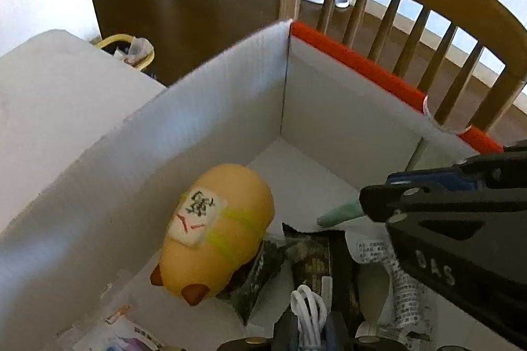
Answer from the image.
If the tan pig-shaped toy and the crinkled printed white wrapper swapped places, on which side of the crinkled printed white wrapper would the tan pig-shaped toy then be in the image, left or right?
Right

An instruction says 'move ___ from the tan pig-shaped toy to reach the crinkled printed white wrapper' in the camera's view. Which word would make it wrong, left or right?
Left

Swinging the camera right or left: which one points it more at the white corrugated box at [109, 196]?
Left

